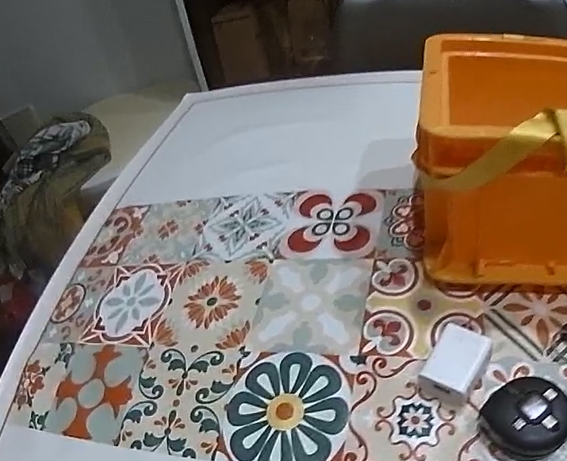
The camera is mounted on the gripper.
Operator: quick q: point [231, 197] under 23 centimeters from the cam?
Robot: No
Operator: Camera-to-point [461, 341] range? Report lengths in cm.
Robot: Point [461, 341] sits 30.8 centimeters from the camera.
Operator: Does point [238, 48] sit beyond the 300 centimeters mark from the camera?
Robot: No
Operator: In this image, is point [415, 337] over 50 centimeters away from the camera?
Robot: No
Operator: distance from camera to point [82, 459]? Report lengths in cm.
Robot: The distance from the camera to point [82, 459] comes out to 34.5 centimeters.
Operator: What's the camera depth reading for point [463, 457]? Report lengths in cm.
Robot: From where the picture was taken, point [463, 457] is about 26.9 centimeters away.
Operator: how far away is point [231, 197] from point [530, 389]
Report lengths in cm.
Robot: A straight line from point [530, 389] to point [231, 197] would be 37.8 centimeters long.
